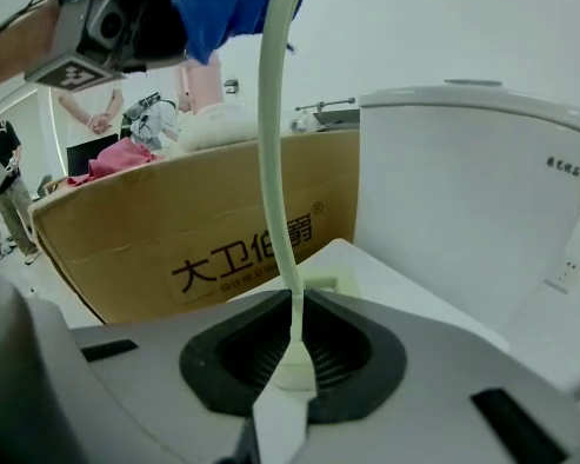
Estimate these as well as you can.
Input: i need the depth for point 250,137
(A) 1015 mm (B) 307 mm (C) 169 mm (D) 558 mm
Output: B
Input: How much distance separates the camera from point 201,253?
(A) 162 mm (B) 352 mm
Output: B
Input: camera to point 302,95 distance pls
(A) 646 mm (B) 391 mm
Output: A
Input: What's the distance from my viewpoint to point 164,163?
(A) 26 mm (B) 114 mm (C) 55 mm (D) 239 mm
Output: D
